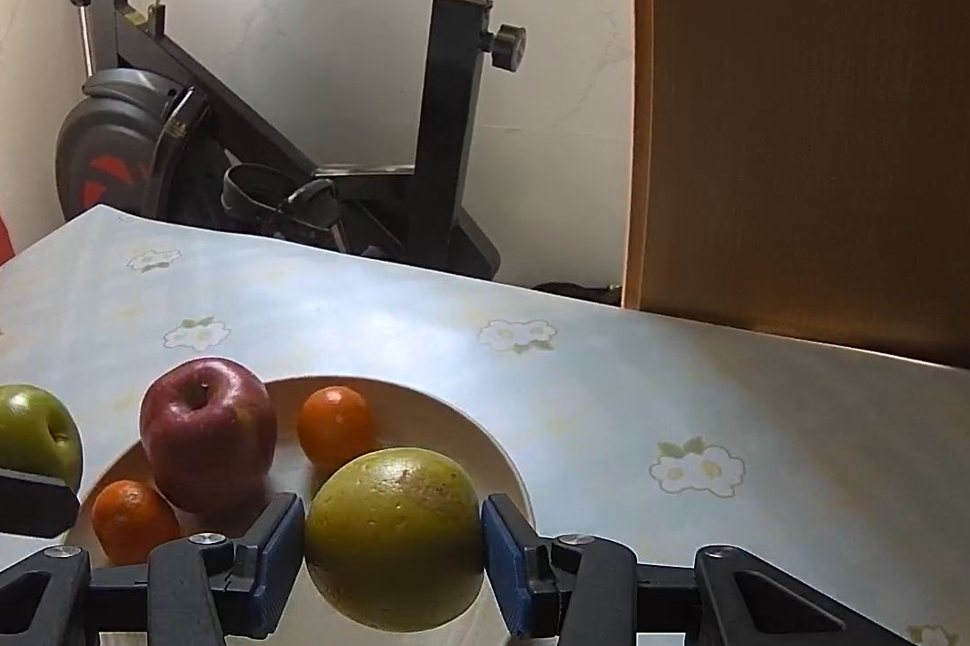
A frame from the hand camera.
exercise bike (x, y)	(x=446, y=110)
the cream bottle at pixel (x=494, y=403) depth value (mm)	No cream bottle in view.
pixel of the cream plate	(x=496, y=454)
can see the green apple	1.
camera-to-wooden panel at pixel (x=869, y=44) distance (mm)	251
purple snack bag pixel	Purple snack bag not visible.
